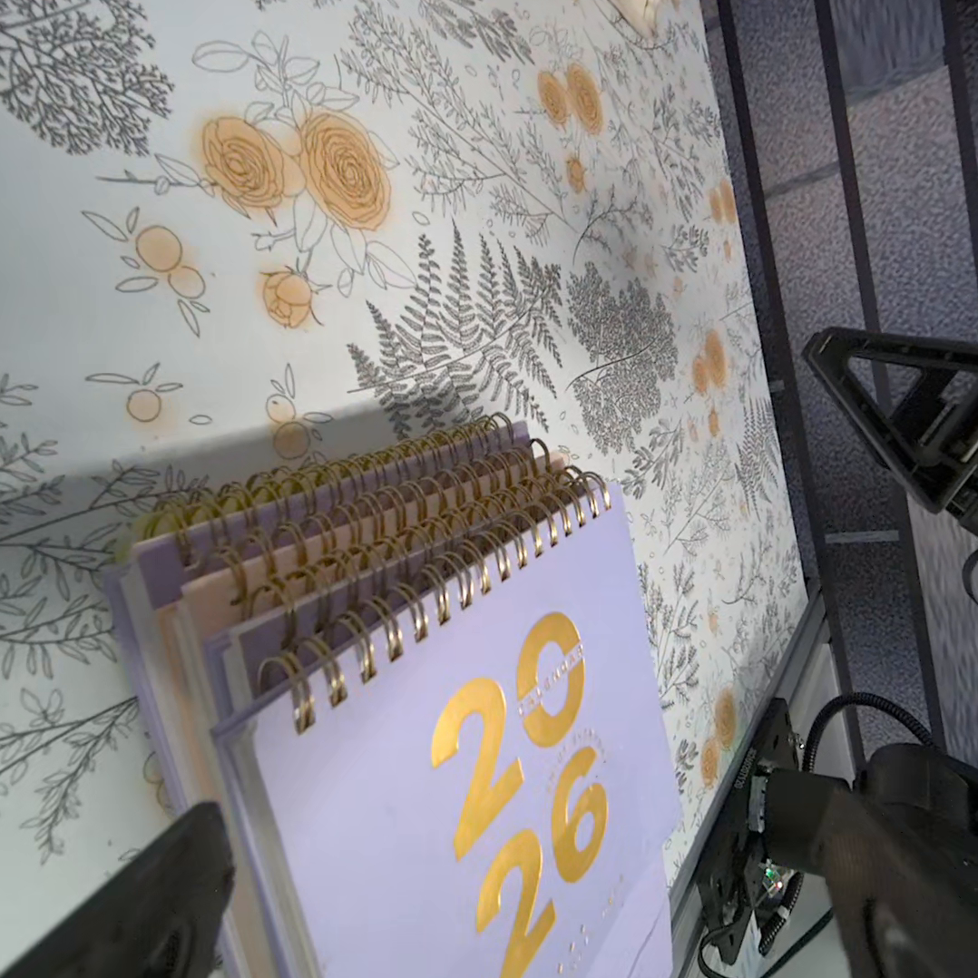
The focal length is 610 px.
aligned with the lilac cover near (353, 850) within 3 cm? No
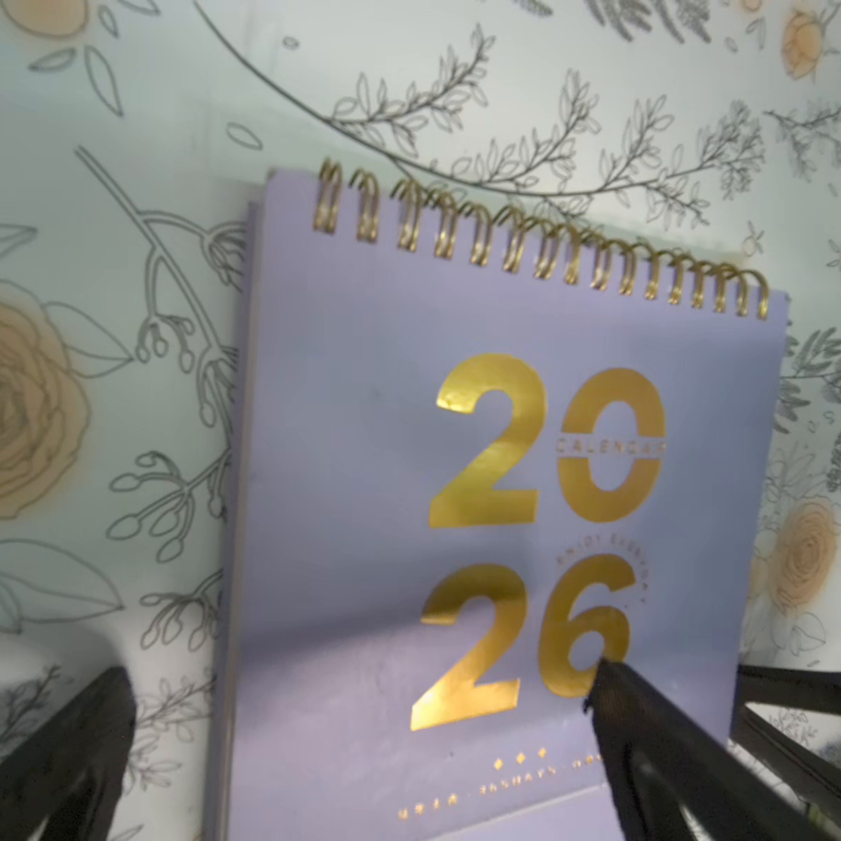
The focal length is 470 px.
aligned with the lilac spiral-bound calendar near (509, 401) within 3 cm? No
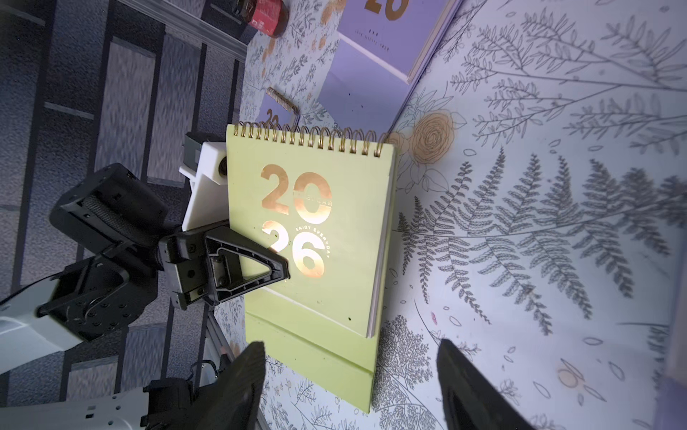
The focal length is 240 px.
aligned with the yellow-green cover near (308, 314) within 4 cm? No
